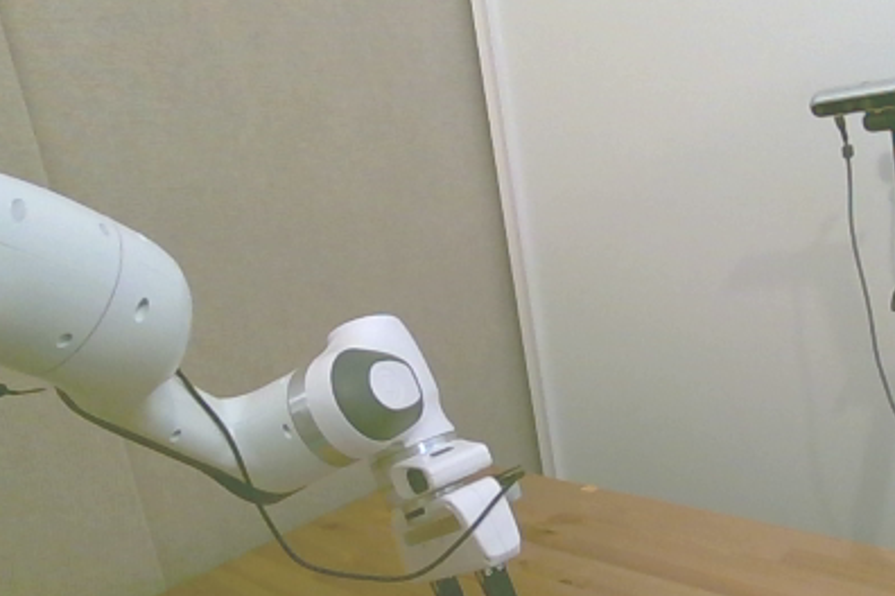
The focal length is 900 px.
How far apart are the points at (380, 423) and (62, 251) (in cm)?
28.8
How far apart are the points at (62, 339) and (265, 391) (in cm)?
25.3
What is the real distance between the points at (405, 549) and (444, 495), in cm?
16.1
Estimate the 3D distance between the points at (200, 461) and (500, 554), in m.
0.26
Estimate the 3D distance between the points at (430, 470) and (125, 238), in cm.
31.4
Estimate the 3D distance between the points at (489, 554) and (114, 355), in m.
0.34
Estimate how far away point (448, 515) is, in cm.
80.1
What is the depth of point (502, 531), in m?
0.77
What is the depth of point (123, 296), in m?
0.54
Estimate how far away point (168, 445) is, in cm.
69.8
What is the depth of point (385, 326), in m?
0.83
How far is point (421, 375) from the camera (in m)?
0.83
